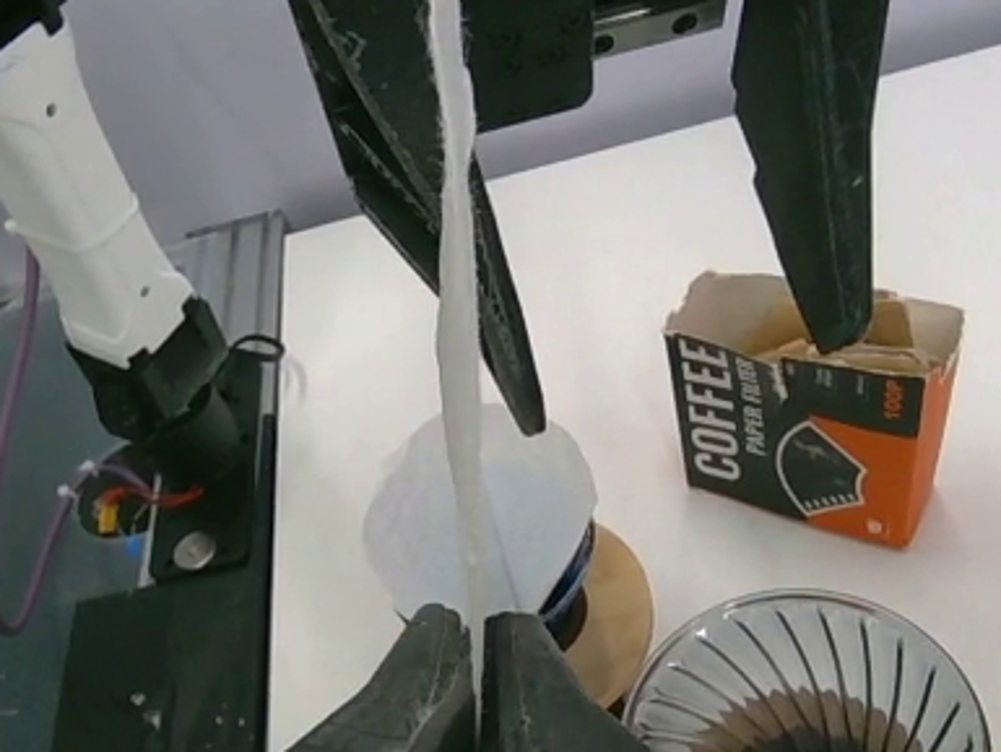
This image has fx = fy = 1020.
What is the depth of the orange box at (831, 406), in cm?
51.4
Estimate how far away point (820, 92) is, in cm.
18.5
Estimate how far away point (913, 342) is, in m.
0.501
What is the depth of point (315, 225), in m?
0.928
